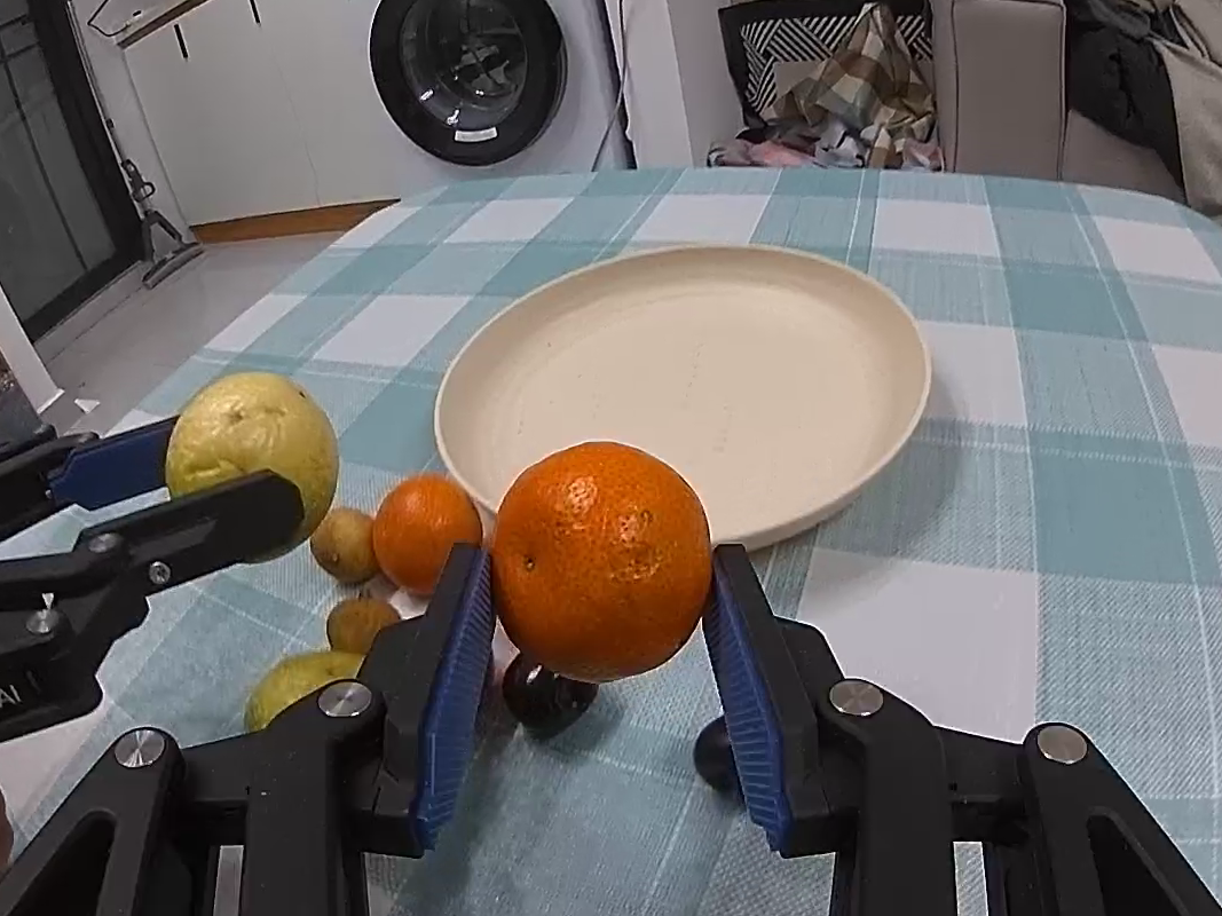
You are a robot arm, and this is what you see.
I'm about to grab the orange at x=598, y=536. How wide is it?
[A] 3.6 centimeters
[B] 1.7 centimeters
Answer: A
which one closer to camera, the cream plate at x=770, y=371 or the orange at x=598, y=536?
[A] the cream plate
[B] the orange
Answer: B
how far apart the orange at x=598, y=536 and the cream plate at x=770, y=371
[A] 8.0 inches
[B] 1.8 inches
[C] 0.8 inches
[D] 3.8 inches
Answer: A
